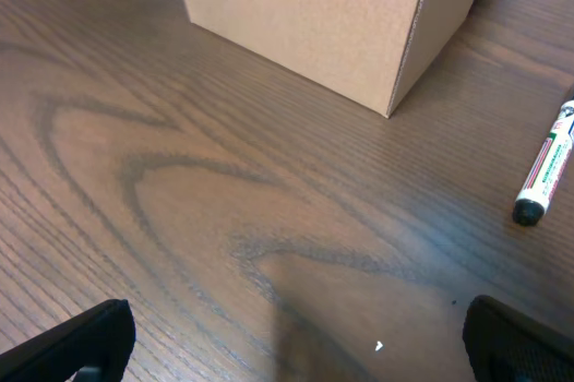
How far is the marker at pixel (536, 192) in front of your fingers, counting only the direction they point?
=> approx. 105 mm
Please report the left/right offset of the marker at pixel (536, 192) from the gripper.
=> right: 132 mm
